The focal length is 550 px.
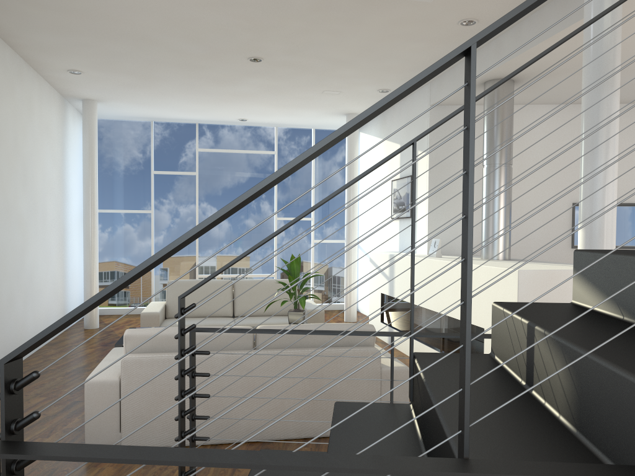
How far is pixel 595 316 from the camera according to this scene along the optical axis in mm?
1432

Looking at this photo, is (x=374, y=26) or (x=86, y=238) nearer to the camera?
(x=374, y=26)

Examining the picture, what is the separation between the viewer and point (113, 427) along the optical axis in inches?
102

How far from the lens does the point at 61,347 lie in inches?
192

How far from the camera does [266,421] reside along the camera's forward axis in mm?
2726

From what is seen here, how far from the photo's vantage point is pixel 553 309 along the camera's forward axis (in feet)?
5.10

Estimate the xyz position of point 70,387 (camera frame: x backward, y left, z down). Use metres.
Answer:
(-3.64, 1.64, 0.90)

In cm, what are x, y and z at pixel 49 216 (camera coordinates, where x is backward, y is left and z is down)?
(-515, 251, -34)

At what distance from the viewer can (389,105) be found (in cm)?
85

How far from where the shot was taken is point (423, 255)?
4.83m

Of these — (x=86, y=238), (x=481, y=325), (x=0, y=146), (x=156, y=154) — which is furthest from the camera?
(x=156, y=154)

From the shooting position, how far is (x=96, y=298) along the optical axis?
2.85 ft

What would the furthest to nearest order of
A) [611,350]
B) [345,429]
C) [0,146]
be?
1. [0,146]
2. [345,429]
3. [611,350]

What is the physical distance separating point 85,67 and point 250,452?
15.0 feet

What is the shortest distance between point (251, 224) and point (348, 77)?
2.85 metres

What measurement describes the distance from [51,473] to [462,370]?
2.17 m

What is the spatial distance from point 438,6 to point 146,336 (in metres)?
2.53

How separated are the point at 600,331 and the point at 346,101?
4860 mm

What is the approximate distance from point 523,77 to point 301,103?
2.46m

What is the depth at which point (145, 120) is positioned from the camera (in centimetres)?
679

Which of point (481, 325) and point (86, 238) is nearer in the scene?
point (481, 325)

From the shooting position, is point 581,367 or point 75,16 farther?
point 75,16

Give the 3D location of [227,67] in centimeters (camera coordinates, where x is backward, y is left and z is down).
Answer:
(-457, 75, -154)
